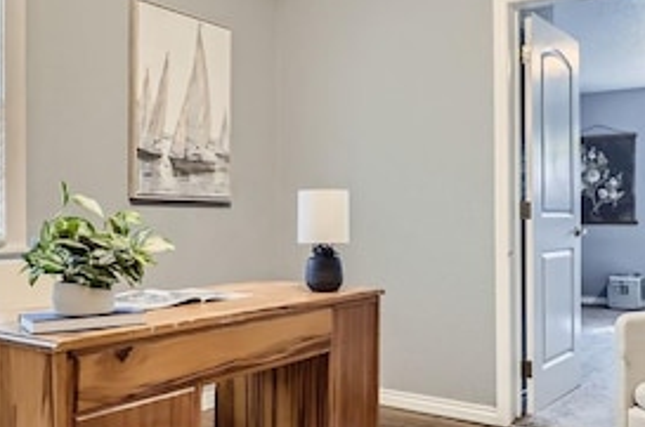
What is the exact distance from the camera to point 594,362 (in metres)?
4.82

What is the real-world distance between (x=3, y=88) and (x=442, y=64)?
7.06 feet

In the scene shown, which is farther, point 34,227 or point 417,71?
point 417,71

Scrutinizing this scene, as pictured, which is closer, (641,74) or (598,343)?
(598,343)

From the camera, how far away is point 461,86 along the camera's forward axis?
3.67m

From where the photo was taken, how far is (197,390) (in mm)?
1751

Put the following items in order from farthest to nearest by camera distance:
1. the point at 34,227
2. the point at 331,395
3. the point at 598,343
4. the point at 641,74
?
the point at 641,74 > the point at 598,343 > the point at 34,227 > the point at 331,395

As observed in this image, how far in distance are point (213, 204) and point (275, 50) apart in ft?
3.67

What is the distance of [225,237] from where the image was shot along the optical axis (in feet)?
13.4

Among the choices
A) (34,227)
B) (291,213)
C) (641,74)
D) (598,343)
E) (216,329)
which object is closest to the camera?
(216,329)

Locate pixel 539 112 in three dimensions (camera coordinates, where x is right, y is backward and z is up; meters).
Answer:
(1.18, -3.74, 0.55)

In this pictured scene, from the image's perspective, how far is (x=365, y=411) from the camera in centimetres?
237

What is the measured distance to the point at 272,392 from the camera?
234 centimetres

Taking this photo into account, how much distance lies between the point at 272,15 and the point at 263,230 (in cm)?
136

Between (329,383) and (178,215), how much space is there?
1.83m

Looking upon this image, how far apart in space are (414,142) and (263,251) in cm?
119

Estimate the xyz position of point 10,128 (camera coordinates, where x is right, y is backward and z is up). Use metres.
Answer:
(-1.30, -2.97, 0.36)

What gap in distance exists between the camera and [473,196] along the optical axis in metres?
3.64

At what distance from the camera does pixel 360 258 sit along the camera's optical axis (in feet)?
13.3

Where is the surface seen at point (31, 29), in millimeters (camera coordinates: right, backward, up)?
(-1255, -3071, 799)

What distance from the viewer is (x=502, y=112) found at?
3522 mm

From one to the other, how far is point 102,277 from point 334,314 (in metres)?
0.83

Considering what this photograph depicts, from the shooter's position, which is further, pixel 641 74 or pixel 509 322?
pixel 641 74
